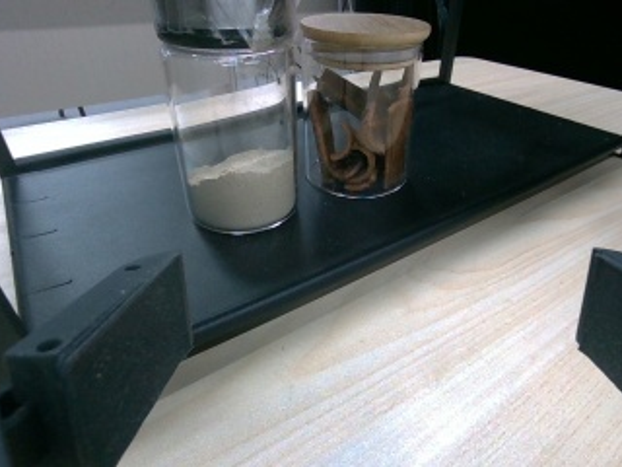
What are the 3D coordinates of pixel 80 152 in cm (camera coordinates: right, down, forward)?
(-15.0, -5.3, 28.8)

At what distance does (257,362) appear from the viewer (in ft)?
0.528

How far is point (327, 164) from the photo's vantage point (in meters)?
0.241

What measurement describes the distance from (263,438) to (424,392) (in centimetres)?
5.7

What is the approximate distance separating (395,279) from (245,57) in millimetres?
116

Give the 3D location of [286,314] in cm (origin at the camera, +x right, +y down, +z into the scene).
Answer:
(-1.0, 3.5, 18.2)

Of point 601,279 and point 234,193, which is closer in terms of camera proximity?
point 601,279

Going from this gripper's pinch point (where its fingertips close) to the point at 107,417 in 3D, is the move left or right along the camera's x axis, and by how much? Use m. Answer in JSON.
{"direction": "left", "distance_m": 0.048}

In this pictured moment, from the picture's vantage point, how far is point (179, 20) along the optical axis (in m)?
0.161

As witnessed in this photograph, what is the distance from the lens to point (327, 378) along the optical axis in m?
0.153

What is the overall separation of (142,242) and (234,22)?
110 millimetres

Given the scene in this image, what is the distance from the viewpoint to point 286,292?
17.3 centimetres

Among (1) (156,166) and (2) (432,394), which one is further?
(1) (156,166)

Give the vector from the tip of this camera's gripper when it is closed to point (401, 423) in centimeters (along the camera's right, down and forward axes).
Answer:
(1.0, 5.7, 2.6)

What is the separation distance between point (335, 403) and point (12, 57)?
156.3 cm

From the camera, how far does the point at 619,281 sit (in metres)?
0.069

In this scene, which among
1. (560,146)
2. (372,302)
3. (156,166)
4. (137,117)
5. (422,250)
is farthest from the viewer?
(137,117)

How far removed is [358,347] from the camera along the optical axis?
0.165 m

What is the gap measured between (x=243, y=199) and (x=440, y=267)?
0.101 meters

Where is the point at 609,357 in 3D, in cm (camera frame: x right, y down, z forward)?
(5.4, 2.3, 7.2)

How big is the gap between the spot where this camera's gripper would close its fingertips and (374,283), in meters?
0.087

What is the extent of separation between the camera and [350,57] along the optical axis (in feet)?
0.656

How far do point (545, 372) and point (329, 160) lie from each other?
0.150m

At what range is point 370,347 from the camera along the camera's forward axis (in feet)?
0.539

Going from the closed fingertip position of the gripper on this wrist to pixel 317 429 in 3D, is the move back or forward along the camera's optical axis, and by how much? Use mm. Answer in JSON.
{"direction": "forward", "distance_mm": 26}

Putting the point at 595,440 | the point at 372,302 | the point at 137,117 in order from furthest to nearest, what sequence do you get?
the point at 137,117, the point at 372,302, the point at 595,440

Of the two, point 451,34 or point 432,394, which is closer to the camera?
point 432,394
